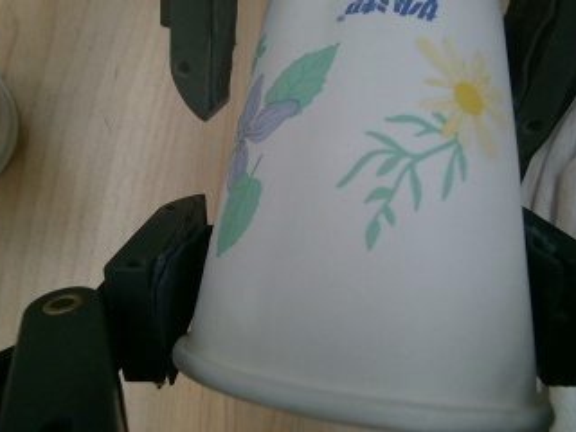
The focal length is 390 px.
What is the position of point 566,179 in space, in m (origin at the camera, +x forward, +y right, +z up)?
(0.198, 0.144, 0.019)

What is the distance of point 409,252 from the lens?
0.154 feet

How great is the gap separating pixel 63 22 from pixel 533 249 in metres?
0.214

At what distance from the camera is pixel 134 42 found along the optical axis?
0.618ft

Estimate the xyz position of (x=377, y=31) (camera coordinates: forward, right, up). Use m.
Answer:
(0.058, 0.013, 0.028)

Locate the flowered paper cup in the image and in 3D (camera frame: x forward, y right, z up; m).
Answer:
[366, 224], at (0.048, 0.010, -0.001)

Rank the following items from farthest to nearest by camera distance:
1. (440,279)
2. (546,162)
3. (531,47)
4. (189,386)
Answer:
(546,162) → (189,386) → (531,47) → (440,279)

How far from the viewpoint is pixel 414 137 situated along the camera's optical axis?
0.051 metres

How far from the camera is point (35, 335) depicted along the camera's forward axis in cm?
4.9

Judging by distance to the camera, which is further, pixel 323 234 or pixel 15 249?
pixel 15 249

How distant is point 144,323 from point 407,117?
0.048 meters

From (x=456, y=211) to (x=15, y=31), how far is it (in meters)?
0.215

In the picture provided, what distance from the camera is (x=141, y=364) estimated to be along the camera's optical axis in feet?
0.204

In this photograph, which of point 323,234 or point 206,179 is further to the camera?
point 206,179

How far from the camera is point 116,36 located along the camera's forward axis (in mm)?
188

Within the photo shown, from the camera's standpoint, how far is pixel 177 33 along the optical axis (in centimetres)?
8.2

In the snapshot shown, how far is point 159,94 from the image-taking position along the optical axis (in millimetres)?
185

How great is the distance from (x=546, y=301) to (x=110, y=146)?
6.86 inches
